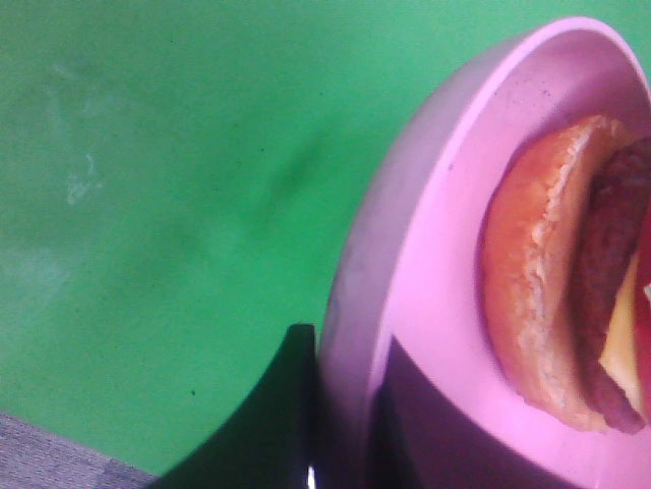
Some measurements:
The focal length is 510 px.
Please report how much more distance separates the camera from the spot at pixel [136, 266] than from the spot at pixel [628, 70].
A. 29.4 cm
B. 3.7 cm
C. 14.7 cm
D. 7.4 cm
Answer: D.
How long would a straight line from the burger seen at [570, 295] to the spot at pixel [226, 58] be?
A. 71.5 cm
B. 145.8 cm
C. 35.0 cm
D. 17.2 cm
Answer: D.
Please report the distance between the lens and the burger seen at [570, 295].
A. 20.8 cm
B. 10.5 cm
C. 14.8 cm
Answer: C.
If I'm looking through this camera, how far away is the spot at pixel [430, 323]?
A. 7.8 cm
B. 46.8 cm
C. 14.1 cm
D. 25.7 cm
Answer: C.
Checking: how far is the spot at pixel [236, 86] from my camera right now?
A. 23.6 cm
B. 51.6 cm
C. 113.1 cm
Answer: A.
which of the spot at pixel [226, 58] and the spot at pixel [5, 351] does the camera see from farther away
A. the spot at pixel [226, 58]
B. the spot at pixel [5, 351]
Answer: A.
